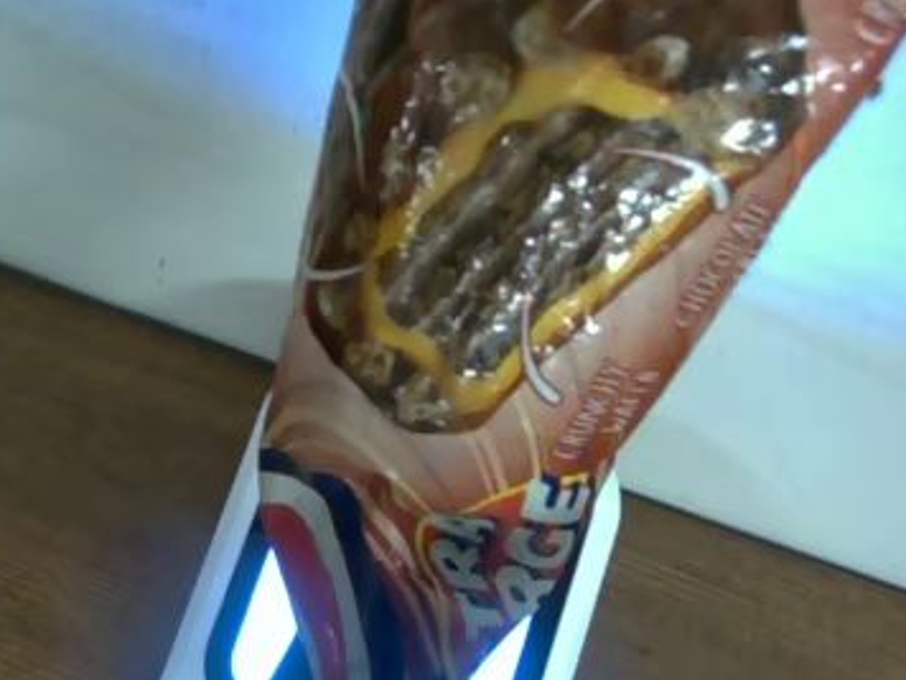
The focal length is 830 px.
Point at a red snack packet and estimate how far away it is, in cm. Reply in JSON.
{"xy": [614, 59], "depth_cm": 5.4}
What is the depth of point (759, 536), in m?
0.289
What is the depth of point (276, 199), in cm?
23.3
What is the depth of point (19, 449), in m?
0.275
